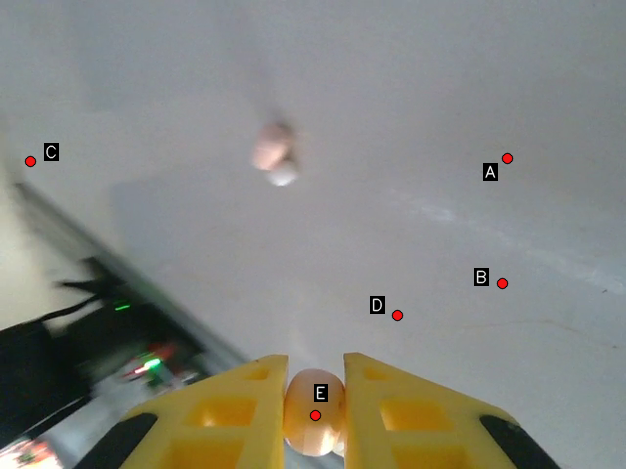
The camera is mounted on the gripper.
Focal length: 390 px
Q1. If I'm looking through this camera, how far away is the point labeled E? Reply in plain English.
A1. It's roughly 8.4 centimetres from the lens.

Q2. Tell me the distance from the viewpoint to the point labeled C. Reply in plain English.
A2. I'd say 43.4 centimetres.

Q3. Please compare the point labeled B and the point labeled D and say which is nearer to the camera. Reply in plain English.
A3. It's the point labeled B.

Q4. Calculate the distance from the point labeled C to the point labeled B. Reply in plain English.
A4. Approximately 49.9 centimetres.

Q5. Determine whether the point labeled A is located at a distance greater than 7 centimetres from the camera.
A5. yes

